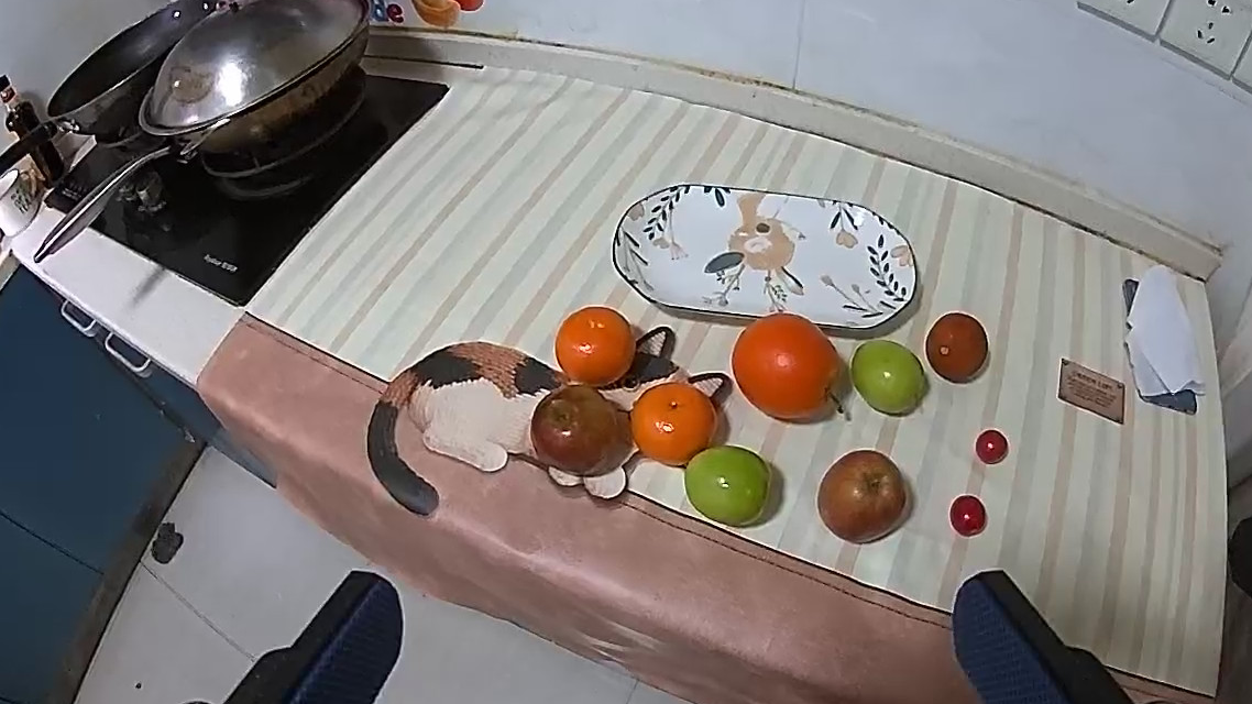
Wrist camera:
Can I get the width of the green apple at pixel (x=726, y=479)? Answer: 5.8 centimeters or so.
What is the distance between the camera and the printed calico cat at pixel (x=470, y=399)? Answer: Estimated at 53.2 centimeters.
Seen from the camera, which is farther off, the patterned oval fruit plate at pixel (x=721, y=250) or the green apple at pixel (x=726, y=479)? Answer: The patterned oval fruit plate is the farther one.
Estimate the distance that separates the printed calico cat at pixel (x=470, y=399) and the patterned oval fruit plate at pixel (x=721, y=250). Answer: The distance is about 26.0 centimeters.
